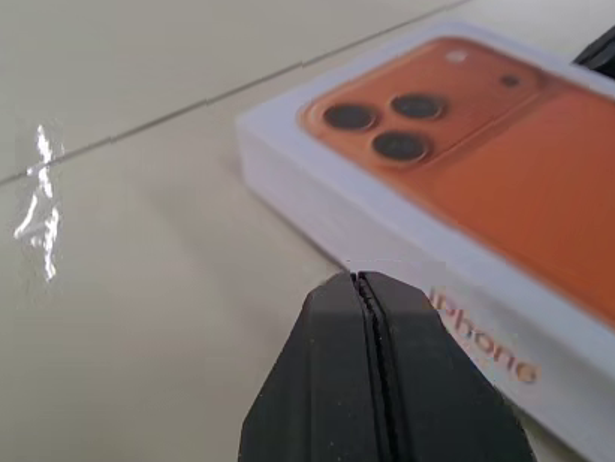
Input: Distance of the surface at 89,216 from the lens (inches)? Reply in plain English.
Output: The camera is separated from the surface at 89,216 by 6.6 inches.
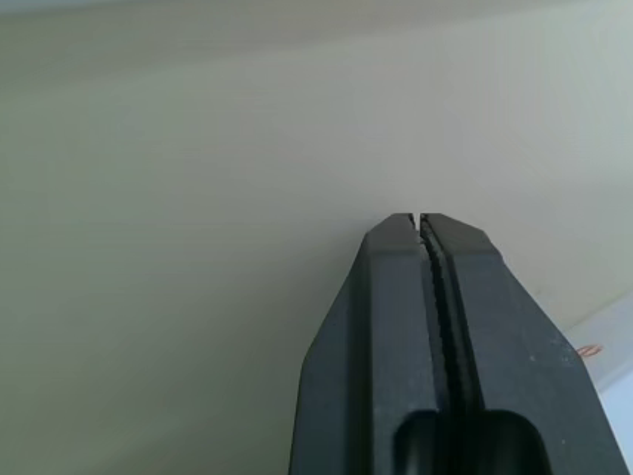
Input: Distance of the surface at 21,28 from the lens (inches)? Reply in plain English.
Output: The camera is separated from the surface at 21,28 by 3.3 inches.
